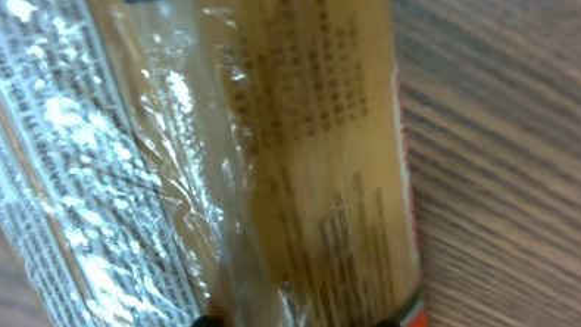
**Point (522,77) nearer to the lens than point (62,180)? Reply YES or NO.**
NO.

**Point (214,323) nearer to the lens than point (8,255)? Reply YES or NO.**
YES.

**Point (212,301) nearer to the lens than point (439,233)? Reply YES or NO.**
YES.

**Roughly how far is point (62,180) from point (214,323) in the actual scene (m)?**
0.037

